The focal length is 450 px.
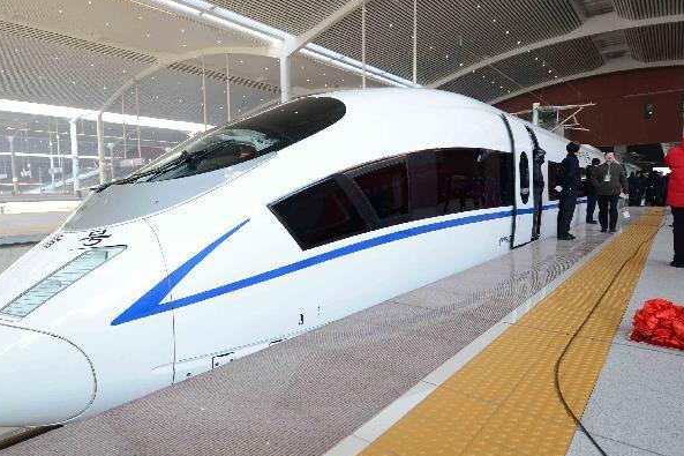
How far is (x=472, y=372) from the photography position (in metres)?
2.28

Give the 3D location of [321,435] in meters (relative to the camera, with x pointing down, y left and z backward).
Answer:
(0.83, 0.09, -1.79)

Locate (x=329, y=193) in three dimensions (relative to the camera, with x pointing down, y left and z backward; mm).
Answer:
(-222, 86, -2917)

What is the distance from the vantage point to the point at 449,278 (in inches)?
167

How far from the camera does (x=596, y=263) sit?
5161 millimetres

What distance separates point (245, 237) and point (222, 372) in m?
0.72

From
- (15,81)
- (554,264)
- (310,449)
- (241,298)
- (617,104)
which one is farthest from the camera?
(617,104)

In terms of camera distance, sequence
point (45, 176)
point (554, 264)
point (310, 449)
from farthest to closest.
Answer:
point (45, 176), point (554, 264), point (310, 449)

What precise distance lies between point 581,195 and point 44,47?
73.0 feet

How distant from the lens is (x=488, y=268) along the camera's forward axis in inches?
186

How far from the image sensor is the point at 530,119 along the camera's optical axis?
31.7m

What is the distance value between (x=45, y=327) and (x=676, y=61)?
106 ft

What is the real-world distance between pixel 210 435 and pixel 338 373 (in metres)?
0.73

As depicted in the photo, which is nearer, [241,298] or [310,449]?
[310,449]

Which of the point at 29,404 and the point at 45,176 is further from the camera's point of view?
the point at 45,176

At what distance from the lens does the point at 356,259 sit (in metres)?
3.05

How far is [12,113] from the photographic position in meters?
26.2

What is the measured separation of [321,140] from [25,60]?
24.3 metres

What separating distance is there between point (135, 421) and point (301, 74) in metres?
24.8

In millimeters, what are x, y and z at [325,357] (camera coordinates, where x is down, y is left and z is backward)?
(720, 94, -2510)

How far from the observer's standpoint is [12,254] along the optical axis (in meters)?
6.51

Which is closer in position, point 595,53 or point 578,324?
point 578,324

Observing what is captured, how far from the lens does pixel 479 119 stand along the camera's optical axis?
4.86 meters
